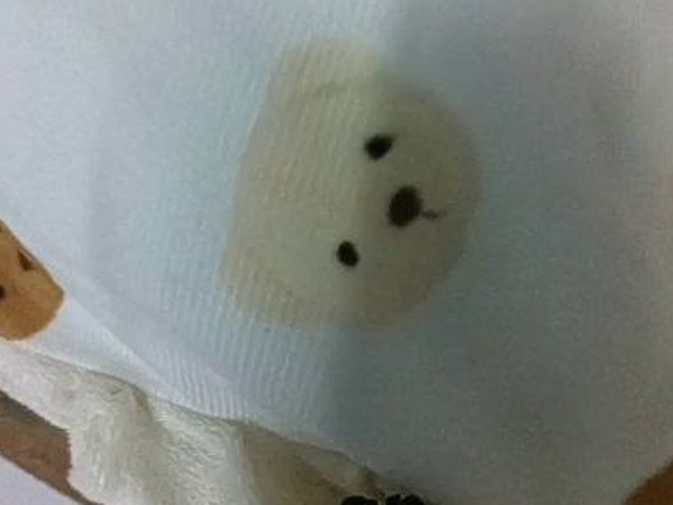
Give me the depth of point x=277, y=87. Reply in plain English.
Answer: 7.6 cm from the camera.
camera to point x=176, y=102 distance pls
Reply in plain English.
Answer: The camera is 7.8 cm from point x=176, y=102.
If I'm looking through this camera, how far away is point x=317, y=61? Reply in plain English.
Answer: 7.5 cm from the camera.
Check: point x=279, y=28 nearer than 3.4 cm to camera? Answer yes or no.
Answer: No.
Please tell me the depth of point x=343, y=149 as seen from the camera. Reply in plain English.
Answer: About 7.6 cm from the camera.
